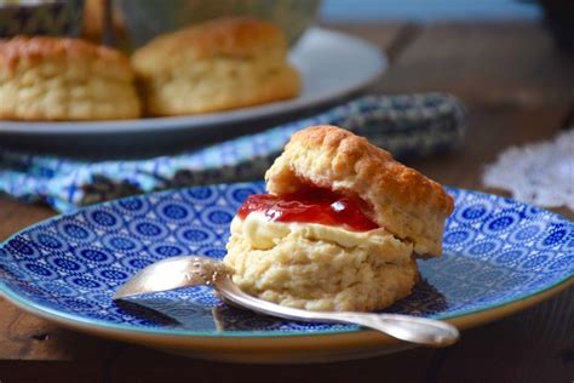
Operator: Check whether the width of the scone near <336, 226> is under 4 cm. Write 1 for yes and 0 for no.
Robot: 0
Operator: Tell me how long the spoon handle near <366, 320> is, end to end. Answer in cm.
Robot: 8.1 cm
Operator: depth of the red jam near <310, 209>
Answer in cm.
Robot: 61.5 cm
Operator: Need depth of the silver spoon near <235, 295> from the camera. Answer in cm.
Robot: 60.3 cm
